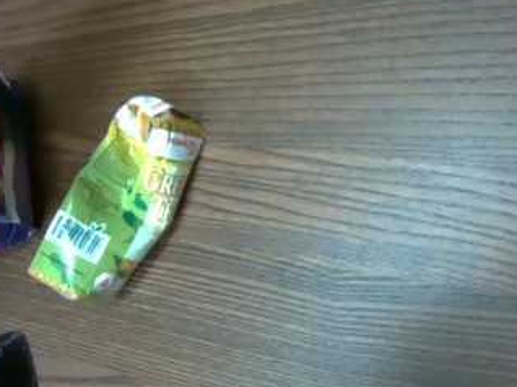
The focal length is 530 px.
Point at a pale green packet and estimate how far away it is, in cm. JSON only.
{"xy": [116, 213], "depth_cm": 33.5}
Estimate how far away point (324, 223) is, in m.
0.337
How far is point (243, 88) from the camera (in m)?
0.369
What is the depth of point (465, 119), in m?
0.324
